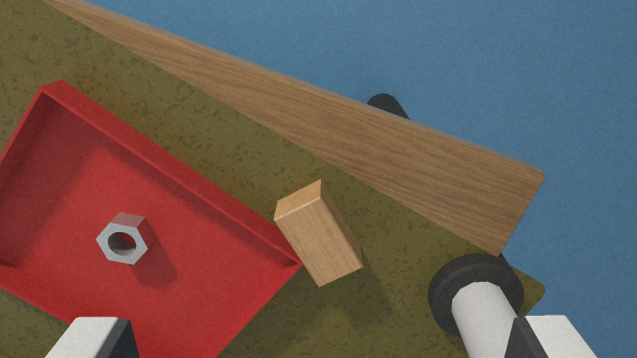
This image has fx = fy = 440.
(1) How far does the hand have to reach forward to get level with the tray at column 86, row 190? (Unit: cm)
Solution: around 28.9 cm
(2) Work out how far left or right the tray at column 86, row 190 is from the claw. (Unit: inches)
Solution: 8.3 in to the left
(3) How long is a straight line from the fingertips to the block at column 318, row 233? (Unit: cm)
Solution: around 28.7 cm
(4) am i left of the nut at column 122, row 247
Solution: nope
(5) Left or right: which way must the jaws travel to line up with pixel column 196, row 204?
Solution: left
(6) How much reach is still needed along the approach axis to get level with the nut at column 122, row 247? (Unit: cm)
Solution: around 27.7 cm
